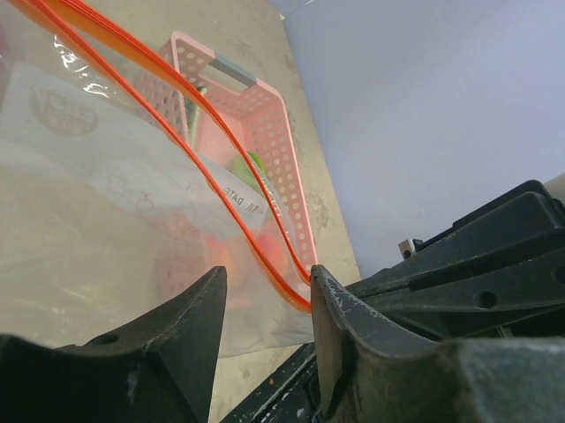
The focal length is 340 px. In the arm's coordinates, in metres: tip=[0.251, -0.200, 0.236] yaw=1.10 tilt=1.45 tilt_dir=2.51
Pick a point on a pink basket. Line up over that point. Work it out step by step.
Pink basket: at (250, 105)
Going straight down, the gripper lands at: (40, 335)
Offset right in the picture ≈ 0.150 m
Offset up in the picture ≈ 0.352 m
Picture right, in the arm's axes = (cos(yaw), sin(yaw)) = (cos(1.10), sin(1.10)) = (0.454, 0.891)
Picture up, in the arm's axes = (-sin(yaw), cos(yaw)) = (-0.891, 0.454)
Move = offset right × picture right + offset up × picture up = 0.150 × (0.454, 0.891) + 0.352 × (-0.891, 0.454) = (-0.246, 0.293) m
Goal = tip + move = (0.251, -0.200) + (-0.246, 0.293) = (0.005, 0.093) m
Distance to move = √((-0.246)² + 0.293²) = 0.383 m
Lined up already (within 0.02 m)? 0.383 ≥ 0.02, so no
